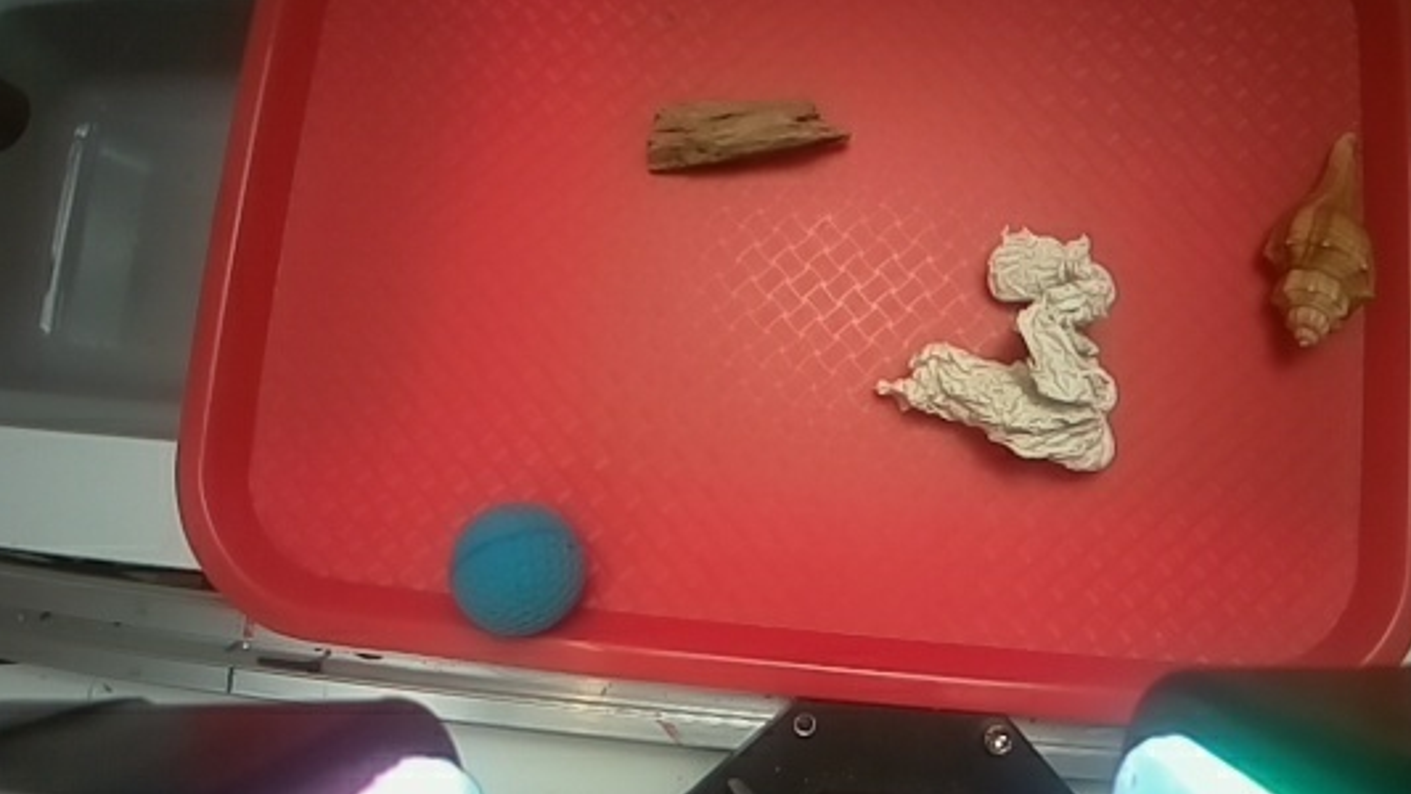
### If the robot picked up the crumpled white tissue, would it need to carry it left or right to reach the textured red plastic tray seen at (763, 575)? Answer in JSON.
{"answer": "left"}

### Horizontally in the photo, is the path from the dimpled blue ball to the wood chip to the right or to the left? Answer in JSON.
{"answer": "right"}

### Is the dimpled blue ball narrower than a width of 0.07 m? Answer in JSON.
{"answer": true}

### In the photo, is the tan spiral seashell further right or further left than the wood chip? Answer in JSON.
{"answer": "right"}

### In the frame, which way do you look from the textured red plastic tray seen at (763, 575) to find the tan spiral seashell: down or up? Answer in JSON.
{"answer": "up"}

